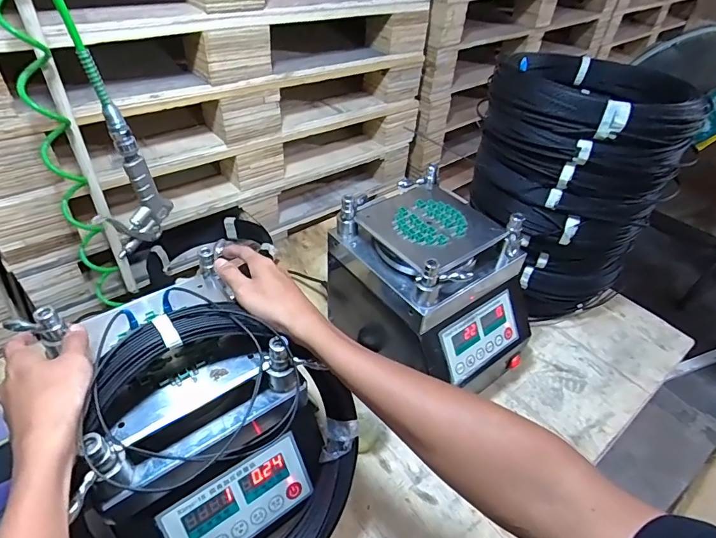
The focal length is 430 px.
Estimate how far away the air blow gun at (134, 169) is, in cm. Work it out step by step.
Edge pixels: (102, 109), (164, 220)
Real size ≈ 15.4 cm
Apparent size = √((164 − 102)² + (220 − 109)²) = 127 px
Depth = focal length × real size ÷ apparent size = 430 × 15.4 ÷ 127 = 52.1 cm
